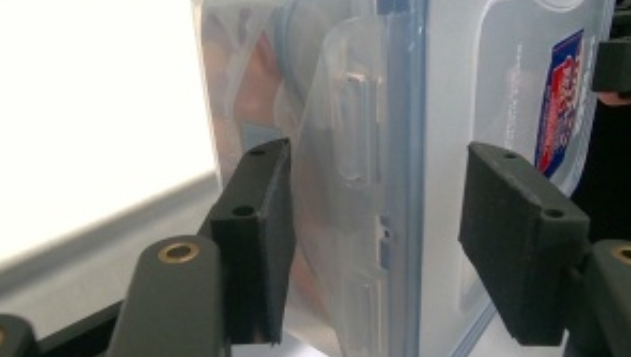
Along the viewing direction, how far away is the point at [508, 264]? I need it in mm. roughly 91 mm
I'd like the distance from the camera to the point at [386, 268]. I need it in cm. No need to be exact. roughly 13 cm
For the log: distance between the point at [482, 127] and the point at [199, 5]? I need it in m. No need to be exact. roughly 0.10 m
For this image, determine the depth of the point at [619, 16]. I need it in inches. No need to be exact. roughly 10 in
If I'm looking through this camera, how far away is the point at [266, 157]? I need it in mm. roughly 109 mm
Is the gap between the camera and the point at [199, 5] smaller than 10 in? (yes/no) yes
